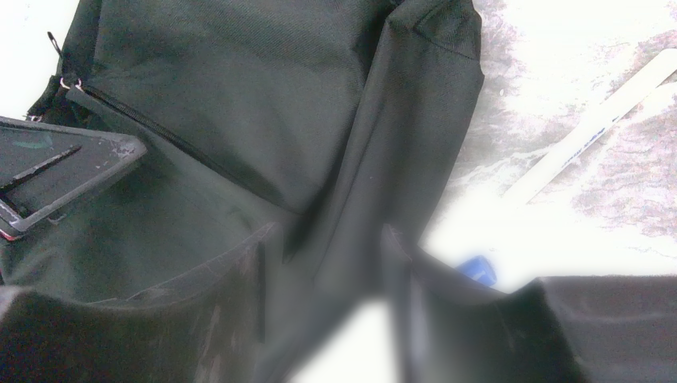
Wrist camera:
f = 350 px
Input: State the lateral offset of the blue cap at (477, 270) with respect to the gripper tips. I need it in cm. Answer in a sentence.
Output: Compared with the fingertips, the blue cap at (477, 270) sits off to the side by 9.1 cm right.
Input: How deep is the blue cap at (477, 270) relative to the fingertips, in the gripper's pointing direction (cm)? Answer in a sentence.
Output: Along the tool axis, the blue cap at (477, 270) sits beyond the tool tip by 2.2 cm.
